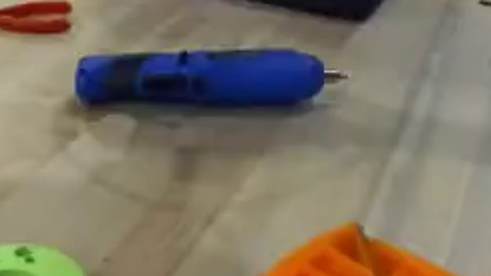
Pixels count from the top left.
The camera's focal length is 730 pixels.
In the real world, the longest dimension of the blue screwdriver is about 239 millimeters.
A gripper closing on the blue screwdriver needs an opening of about 44 millimeters.
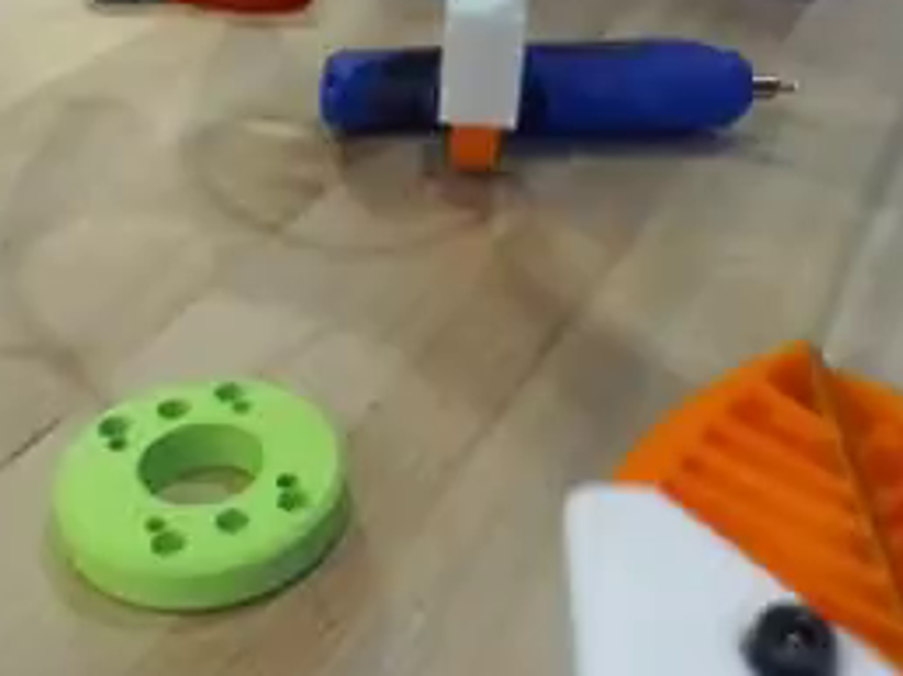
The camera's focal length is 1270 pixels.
A gripper closing on the green disc needs an opening of about 85 millimeters.
